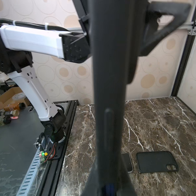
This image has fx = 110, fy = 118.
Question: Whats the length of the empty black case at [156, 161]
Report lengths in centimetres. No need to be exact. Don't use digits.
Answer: Fifteen centimetres

